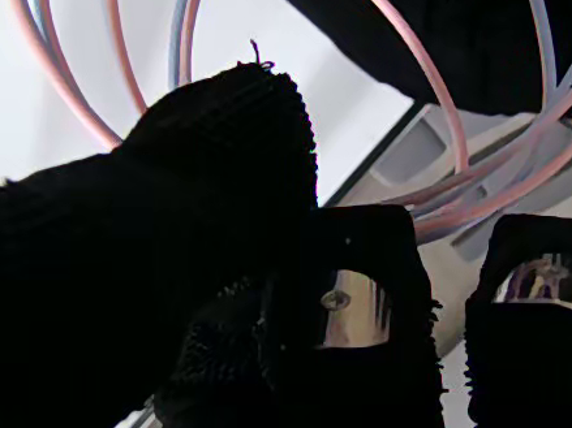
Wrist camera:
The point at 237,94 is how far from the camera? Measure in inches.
approximately 3.8 inches
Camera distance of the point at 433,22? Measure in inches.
approximately 7.1 inches
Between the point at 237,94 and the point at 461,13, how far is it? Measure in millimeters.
approximately 103 millimeters
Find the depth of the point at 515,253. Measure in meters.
approximately 0.093 meters
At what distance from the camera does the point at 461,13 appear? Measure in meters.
approximately 0.178 meters
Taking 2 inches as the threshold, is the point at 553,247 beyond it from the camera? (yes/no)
yes
